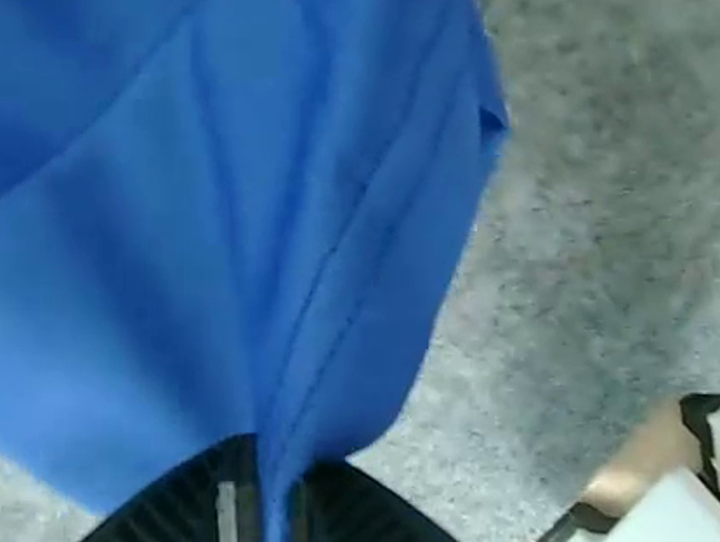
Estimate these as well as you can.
Question: Which is further into the scene, the point at (521, 452) or the blue shirt at pixel (146, 202)? Answer in a sentence.
Answer: It's the point at (521, 452).

Question: I want to know how far the point at (89, 416) is from the camera. Roughly is fine. Tell me briefly.
Answer: Approximately 7 inches.

Question: Can you tell me whether the point at (205, 325) or the point at (569, 257) is closer to the camera? Answer in a sentence.
Answer: That's the point at (205, 325).

